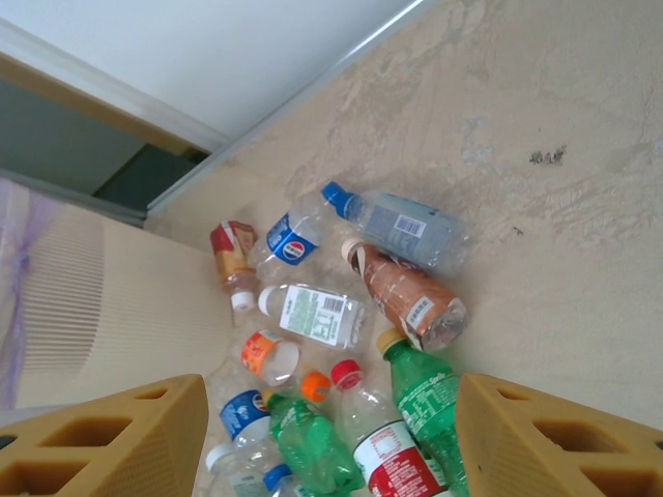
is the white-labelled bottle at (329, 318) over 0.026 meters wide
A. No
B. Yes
B
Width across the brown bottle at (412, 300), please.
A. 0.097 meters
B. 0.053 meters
B
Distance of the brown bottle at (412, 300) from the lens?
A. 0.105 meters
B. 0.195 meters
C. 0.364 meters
C
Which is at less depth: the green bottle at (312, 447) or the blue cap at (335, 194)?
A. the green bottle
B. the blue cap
A
